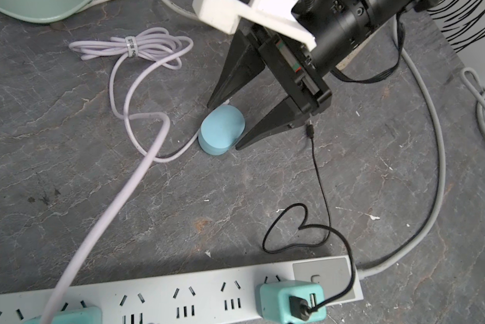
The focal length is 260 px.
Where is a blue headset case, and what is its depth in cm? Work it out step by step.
Position in the image: (219, 134)
Edge pixels: (202, 148), (239, 111)
Size in pixels = √((239 - 202)² + (148 - 111)²) = 52 px
True size ≈ 6.2 cm
Depth = focal length · true size / size in pixels = 260 · 6.2 / 52 = 31.0 cm
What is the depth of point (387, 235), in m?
0.337
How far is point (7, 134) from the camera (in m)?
0.250
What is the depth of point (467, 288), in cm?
34.5
